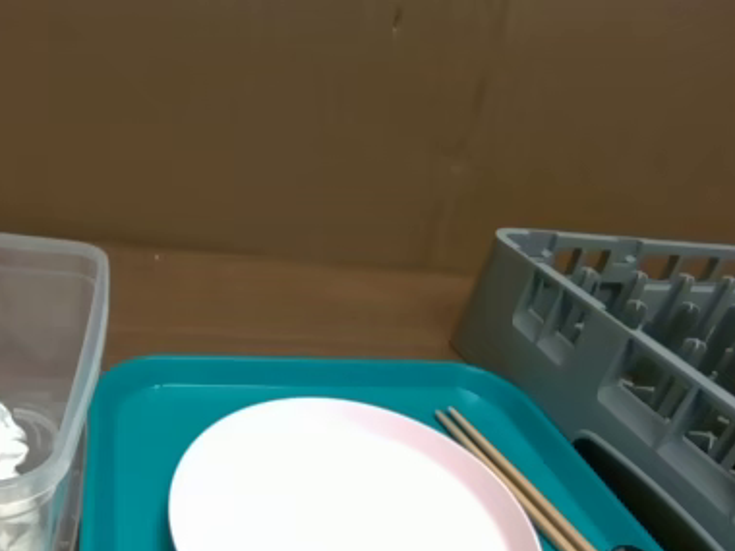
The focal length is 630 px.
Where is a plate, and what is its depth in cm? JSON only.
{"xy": [358, 548], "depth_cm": 31.6}
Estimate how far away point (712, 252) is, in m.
0.58
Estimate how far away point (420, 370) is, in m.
0.46
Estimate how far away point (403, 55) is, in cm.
54.8
